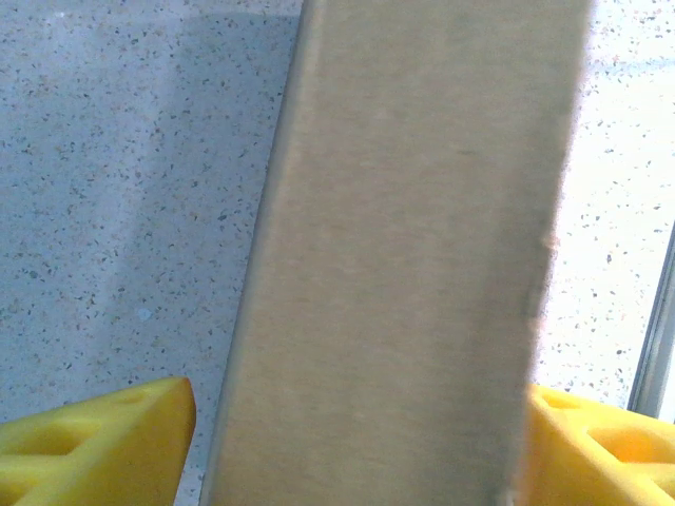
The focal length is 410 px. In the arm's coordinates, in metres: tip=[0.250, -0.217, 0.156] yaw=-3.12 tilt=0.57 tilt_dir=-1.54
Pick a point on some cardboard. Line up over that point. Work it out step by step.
Cardboard: pixel (378, 363)
Going straight down, the gripper lands at: (343, 403)
Offset right in the image ≈ 0.007 m
Offset up in the image ≈ 0.011 m
Image right, in the arm's axes = (cos(yaw), sin(yaw)) = (cos(-3.12), sin(-3.12)) = (-1.000, -0.022)
Image up, in the arm's axes = (-sin(yaw), cos(yaw)) = (0.022, -1.000)
Move = offset right × image right + offset up × image up = 0.007 × (-1.000, -0.022) + 0.011 × (0.022, -1.000) = (-0.007, -0.011) m
Target = tip + move = (0.250, -0.217) + (-0.007, -0.011) = (0.243, -0.228) m
Length of the move = √((-0.007)² + (-0.011)²) = 0.013 m
Lined up before moving (within 0.02 m)? 0.013 < 0.02, so yes
